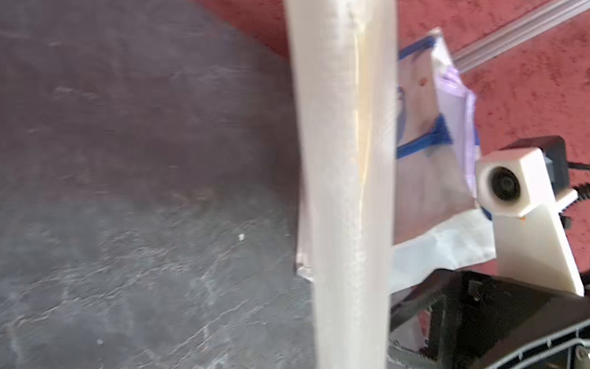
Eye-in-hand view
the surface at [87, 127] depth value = 348 mm
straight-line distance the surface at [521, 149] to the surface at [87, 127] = 328 mm
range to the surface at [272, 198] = 504 mm
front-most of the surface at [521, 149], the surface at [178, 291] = the surface at [521, 149]
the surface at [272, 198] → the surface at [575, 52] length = 649 mm
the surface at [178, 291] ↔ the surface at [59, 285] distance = 90 mm
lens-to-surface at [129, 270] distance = 329 mm
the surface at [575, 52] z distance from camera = 671 mm
